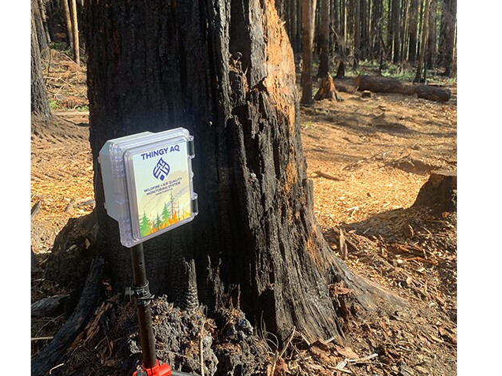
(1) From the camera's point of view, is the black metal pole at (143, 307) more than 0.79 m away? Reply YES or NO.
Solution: YES
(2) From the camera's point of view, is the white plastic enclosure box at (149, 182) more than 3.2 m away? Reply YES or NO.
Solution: NO
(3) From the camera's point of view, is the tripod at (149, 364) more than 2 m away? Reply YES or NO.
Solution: NO
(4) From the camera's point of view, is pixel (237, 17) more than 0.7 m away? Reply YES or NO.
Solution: YES
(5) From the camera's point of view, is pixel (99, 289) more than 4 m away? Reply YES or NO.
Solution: NO
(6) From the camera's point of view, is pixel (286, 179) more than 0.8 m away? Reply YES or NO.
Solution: YES
